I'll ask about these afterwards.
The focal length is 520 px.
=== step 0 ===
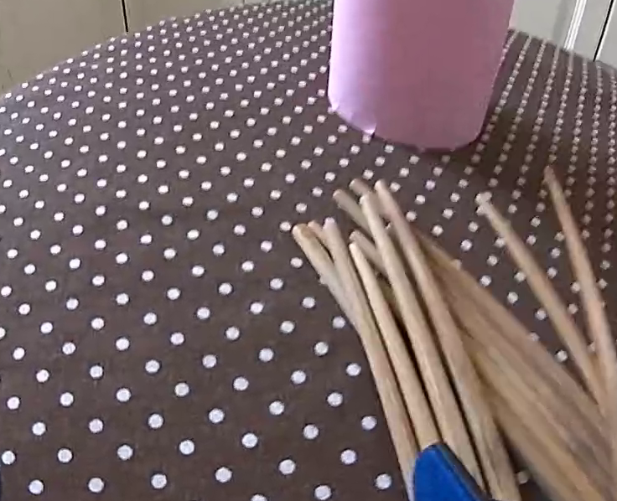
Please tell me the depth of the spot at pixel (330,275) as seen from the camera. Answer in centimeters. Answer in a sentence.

The camera is separated from the spot at pixel (330,275) by 16.8 centimetres.

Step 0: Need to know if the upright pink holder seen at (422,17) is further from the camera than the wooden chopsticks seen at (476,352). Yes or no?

Yes.

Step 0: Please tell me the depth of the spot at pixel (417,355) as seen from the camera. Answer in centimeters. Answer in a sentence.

From the lens, the spot at pixel (417,355) is about 14.5 centimetres away.

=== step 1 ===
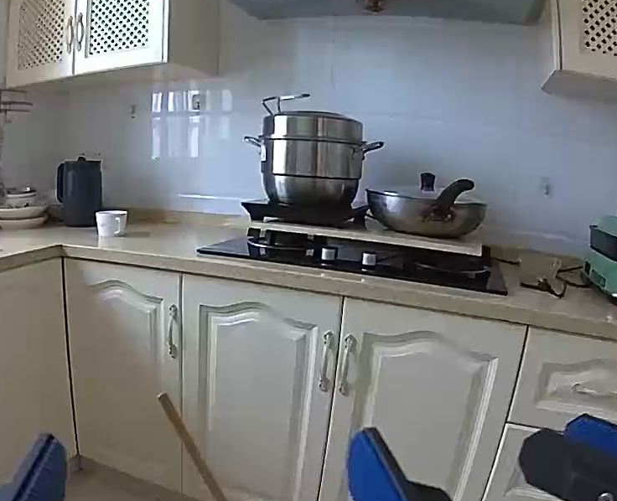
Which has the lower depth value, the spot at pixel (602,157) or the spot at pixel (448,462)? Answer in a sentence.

In the depth comparison of the spot at pixel (602,157) and the spot at pixel (448,462), the closer one is the spot at pixel (448,462).

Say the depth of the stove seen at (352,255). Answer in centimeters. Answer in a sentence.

In camera coordinates, the stove seen at (352,255) has a depth of 125.5 centimetres.

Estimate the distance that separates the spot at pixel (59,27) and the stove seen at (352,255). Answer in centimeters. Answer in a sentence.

The straight-line distance between the spot at pixel (59,27) and the stove seen at (352,255) is 130.7 centimetres.

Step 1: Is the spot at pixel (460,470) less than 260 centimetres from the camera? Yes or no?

Yes.

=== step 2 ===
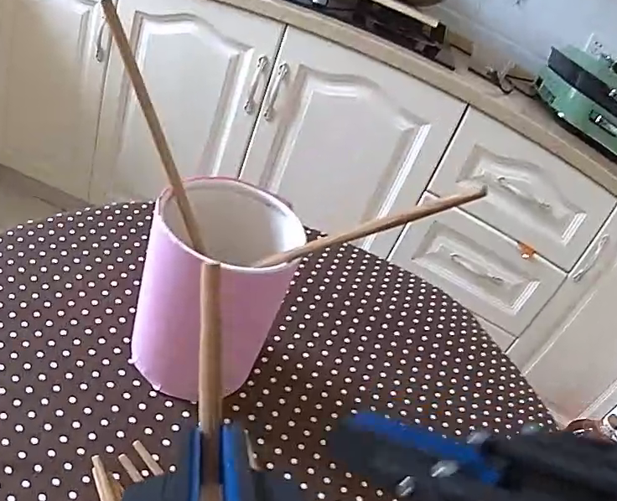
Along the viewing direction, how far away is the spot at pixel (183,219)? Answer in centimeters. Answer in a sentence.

The camera sees the spot at pixel (183,219) at a depth of 26.9 centimetres.

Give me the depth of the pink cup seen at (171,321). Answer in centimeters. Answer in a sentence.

The pink cup seen at (171,321) sits 26.6 centimetres from the camera.

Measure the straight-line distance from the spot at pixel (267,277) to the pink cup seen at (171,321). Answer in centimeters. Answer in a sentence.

distance from the spot at pixel (267,277) to the pink cup seen at (171,321) is roughly 6.1 centimetres

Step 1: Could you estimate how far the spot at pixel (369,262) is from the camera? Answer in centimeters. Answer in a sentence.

Relative to the camera, the spot at pixel (369,262) sits at a depth of 119.8 centimetres.

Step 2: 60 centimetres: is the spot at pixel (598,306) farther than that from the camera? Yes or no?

Yes.

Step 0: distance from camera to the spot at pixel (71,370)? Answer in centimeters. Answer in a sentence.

The spot at pixel (71,370) has a depth from the camera of 13.5 centimetres.

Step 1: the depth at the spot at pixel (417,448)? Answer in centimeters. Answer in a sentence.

Measured from the camera, the spot at pixel (417,448) is 111.1 centimetres away.

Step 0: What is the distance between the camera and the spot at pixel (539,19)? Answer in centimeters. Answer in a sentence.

From the lens, the spot at pixel (539,19) is about 90.1 centimetres away.

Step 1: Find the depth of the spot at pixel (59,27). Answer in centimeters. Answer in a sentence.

The spot at pixel (59,27) appears at a camera distance of 156.9 centimetres.

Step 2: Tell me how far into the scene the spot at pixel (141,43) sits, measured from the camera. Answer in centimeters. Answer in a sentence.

The distance between the lens and the spot at pixel (141,43) is 111.3 centimetres.

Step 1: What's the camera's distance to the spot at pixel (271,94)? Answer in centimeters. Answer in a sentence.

In camera coordinates, the spot at pixel (271,94) has a depth of 171.3 centimetres.

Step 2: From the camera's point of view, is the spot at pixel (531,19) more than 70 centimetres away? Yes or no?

Yes.

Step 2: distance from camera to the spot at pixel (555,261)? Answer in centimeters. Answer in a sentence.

From where the picture was taken, the spot at pixel (555,261) is about 113.0 centimetres away.

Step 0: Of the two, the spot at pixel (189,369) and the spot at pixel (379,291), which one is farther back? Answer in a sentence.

Of the spot at pixel (189,369) and the spot at pixel (379,291), the one farther from the camera is the spot at pixel (379,291).

